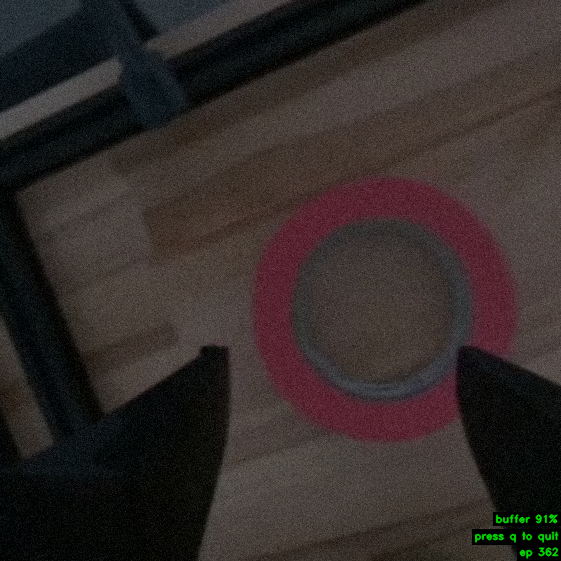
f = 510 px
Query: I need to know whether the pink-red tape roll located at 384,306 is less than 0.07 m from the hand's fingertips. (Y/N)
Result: N.
